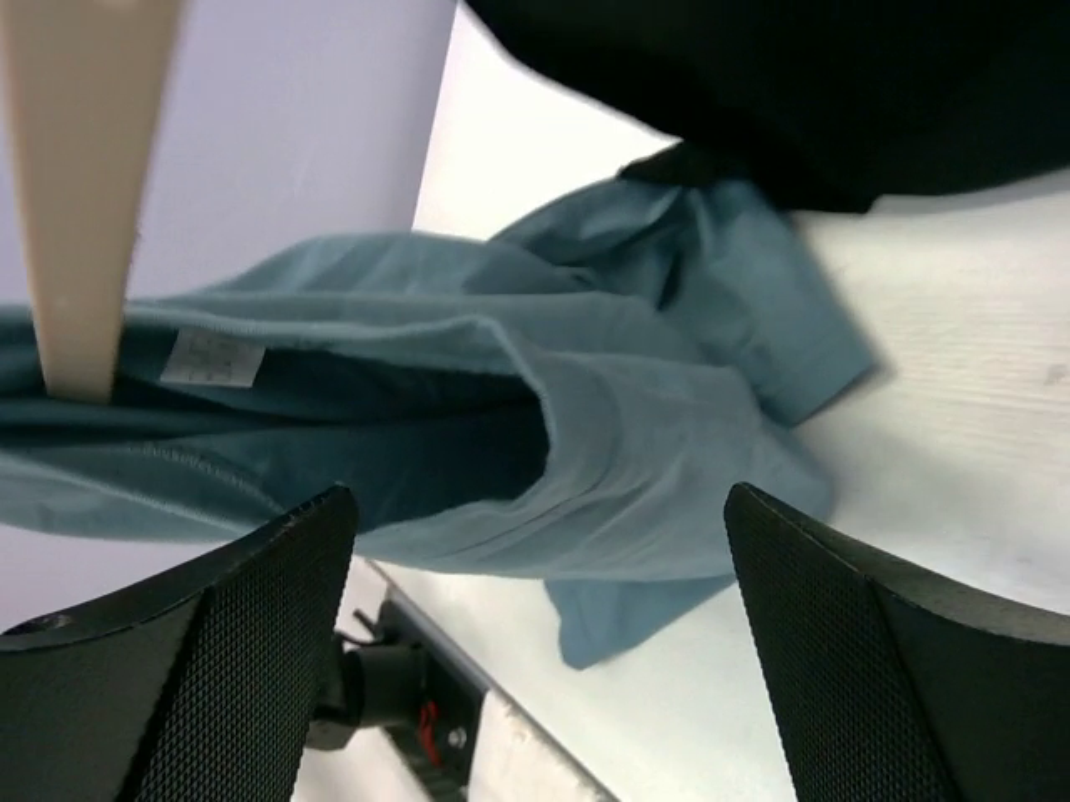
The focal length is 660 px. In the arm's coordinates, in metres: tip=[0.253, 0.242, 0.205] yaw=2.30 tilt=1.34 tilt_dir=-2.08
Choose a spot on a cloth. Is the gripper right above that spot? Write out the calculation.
Cloth: pixel (841, 104)
Going straight down, the gripper lands at: (948, 540)
Offset right in the image ≈ 0.022 m, ignoring height (the point only appears left of the landing spot because of the viewpoint)
Offset up in the image ≈ 0.155 m
Image right, in the arm's axes = (cos(yaw), sin(yaw)) = (cos(2.30), sin(2.30)) = (-0.666, 0.746)
Image up, in the arm's axes = (-sin(yaw), cos(yaw)) = (-0.746, -0.666)
Move = offset right * image right + offset up * image up = 0.022 * (-0.666, 0.746) + 0.155 * (-0.746, -0.666) = (-0.130, -0.087) m
New position = tip + move = (0.253, 0.242) + (-0.130, -0.087) = (0.123, 0.155) m
Length of the move = sqrt((-0.130)^2 + (-0.087)^2) = 0.156 m
Lined up (within 0.02 m)? 0.156 >= 0.02, so no
